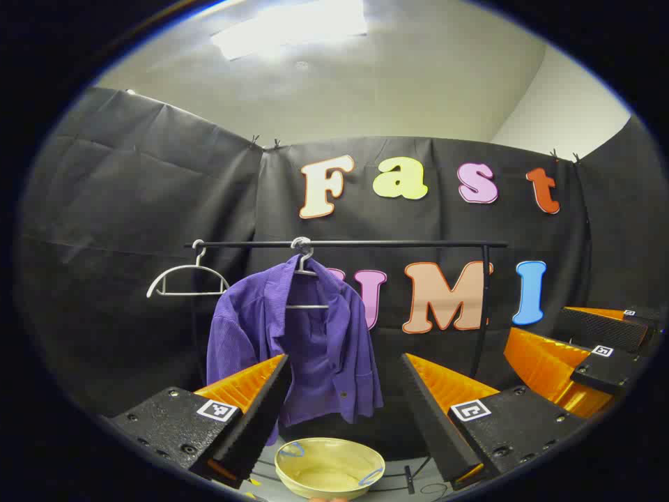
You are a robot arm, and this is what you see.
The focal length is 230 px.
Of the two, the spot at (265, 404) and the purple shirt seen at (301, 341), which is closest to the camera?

The spot at (265, 404)

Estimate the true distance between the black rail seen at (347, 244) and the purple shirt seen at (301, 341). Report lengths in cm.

30.6 cm

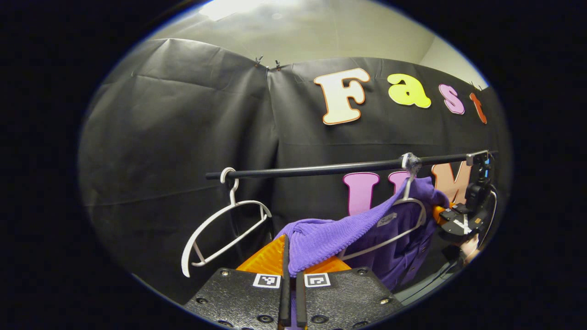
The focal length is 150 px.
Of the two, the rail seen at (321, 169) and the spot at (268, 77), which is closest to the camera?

The rail seen at (321, 169)

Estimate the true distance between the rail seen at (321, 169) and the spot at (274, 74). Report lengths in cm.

85.3 cm

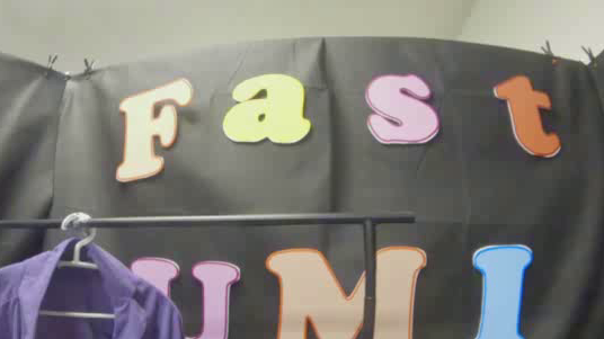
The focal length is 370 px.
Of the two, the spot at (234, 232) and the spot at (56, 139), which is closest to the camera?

The spot at (234, 232)

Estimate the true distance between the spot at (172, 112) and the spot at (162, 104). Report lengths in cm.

6.3 cm

